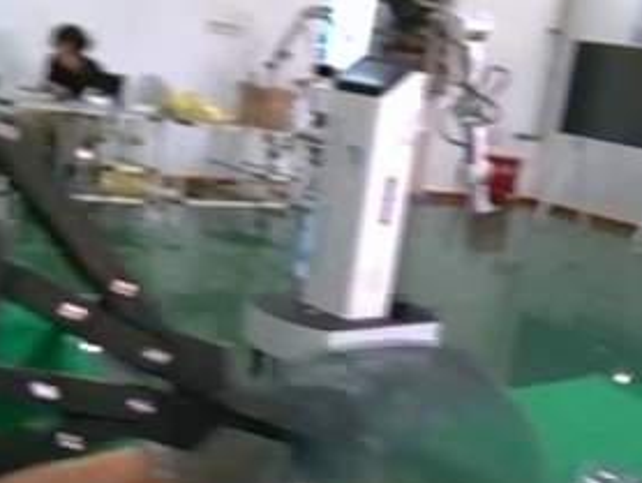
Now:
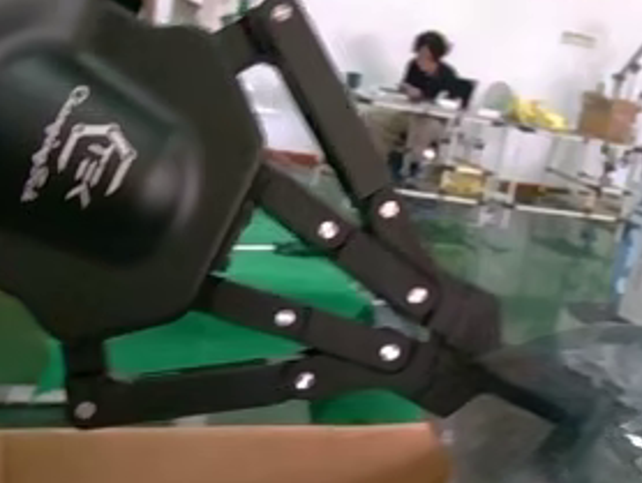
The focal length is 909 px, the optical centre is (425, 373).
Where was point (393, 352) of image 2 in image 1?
[141, 405]
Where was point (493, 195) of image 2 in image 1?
[160, 192]
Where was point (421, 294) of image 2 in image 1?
[159, 353]
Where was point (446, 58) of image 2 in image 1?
[90, 53]
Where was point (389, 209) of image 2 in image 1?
[122, 286]
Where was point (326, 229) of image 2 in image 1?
[68, 309]
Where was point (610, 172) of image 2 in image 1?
[275, 159]
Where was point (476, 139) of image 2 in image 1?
[133, 136]
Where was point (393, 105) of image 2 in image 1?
[38, 105]
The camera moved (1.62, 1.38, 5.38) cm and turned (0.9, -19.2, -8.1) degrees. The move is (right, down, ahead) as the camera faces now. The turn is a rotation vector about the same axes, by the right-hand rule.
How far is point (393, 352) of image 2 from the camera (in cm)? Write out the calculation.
Same point in image 1: (141, 405)
Lens distortion: small
Corrected for the turn = (141, 405) rotated by (-0.9, 19.2, 8.1) degrees = (451, 400)
Shift in x = 451 - 393 = 58 px
Pixels from centre = 451 - 425 = 26 px
Depth = (focal length · move right - pixels from centre · move ahead) / shift = (909 · 1.62 - 26 · 5.38) / 58 = (1472.58 - 139.88) / 58 = 1332.7 / 58 = 23.0 cm
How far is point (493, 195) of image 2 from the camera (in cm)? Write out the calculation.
Same point in image 1: (160, 192)
Lens distortion: small
Corrected for the turn = (160, 192) rotated by (-0.9, 19.2, 8.1) degrees = (497, 200)
Shift in y = 200 - 195 = 5 px, too small to triangulate
Estimated depth ≈ 571.4 cm
